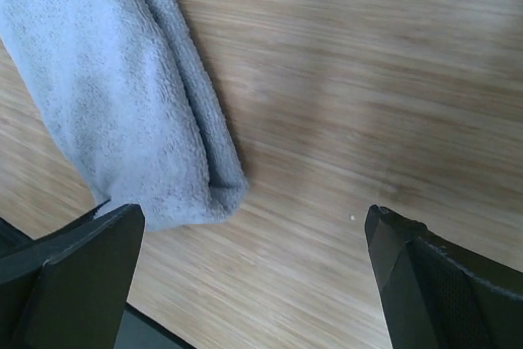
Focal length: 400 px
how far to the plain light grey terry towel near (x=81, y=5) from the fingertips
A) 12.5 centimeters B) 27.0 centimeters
A)
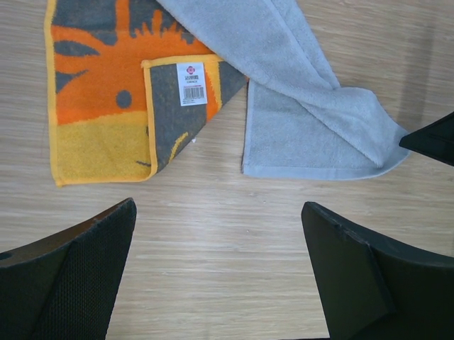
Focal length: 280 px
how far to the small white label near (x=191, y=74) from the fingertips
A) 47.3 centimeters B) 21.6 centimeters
B)
